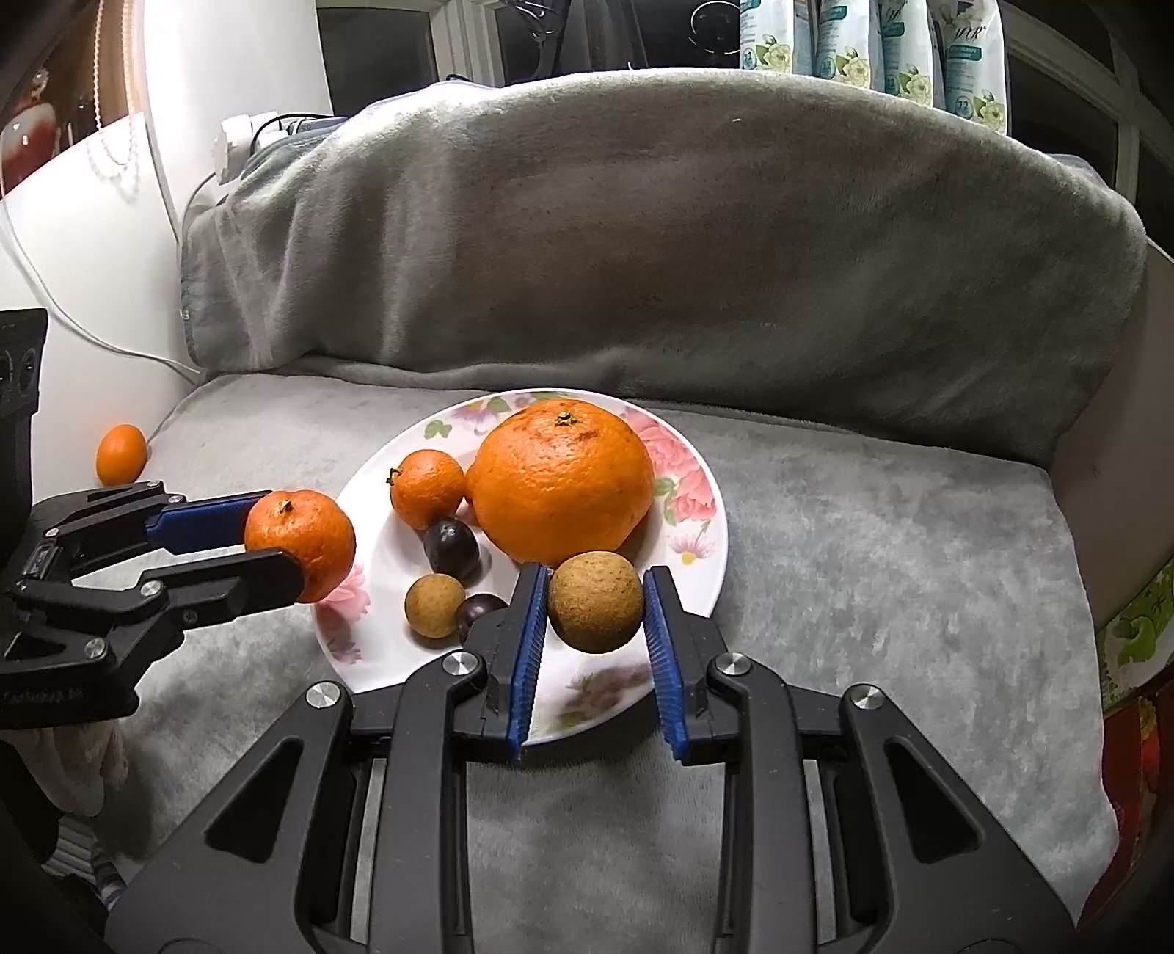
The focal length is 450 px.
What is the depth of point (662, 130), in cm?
16.9
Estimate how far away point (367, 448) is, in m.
0.273
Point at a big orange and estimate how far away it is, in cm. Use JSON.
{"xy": [560, 481], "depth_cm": 15.7}
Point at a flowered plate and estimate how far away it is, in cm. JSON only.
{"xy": [365, 634], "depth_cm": 15.5}
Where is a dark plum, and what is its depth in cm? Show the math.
Position in the image: (450, 544)
Opposite edges: (423, 538), (479, 557)
Size in the image = √((479 − 423)² + (557 − 538)²) = 59 px
Actual size ≈ 2.6 cm
Distance from the camera = focal length × actual size / size in the image = 450 × 2.6 / 59 = 19.8 cm
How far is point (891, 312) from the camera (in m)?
0.186
